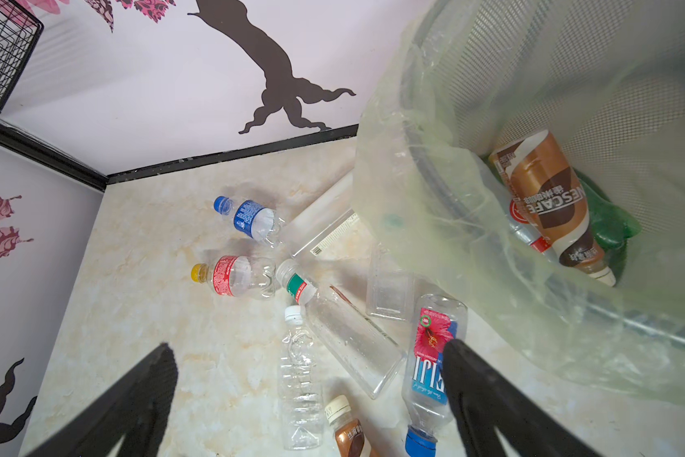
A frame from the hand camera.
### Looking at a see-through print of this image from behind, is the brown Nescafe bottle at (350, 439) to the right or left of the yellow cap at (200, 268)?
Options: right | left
left

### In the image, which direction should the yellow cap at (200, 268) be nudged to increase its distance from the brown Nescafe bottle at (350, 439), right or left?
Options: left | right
left

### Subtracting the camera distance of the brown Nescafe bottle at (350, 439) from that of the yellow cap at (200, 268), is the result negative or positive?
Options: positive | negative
positive

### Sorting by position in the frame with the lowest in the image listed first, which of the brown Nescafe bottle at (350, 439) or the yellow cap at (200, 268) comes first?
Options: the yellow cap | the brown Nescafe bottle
the brown Nescafe bottle

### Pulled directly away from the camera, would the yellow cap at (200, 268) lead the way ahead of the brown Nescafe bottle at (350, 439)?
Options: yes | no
yes

